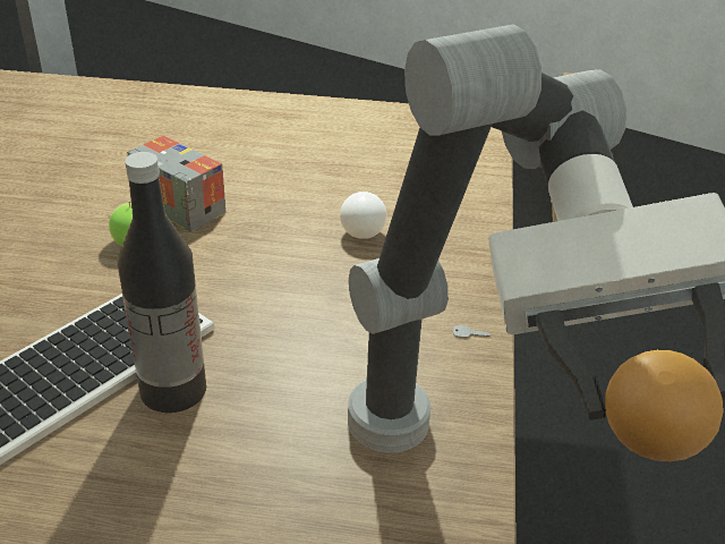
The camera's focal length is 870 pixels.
The depth of the box @ (187, 183) is 1197mm.
In camera coordinates, the ball @ (363, 215) has a depth of 1201mm.
Pixel (530, 423) sits 2077mm from the camera.
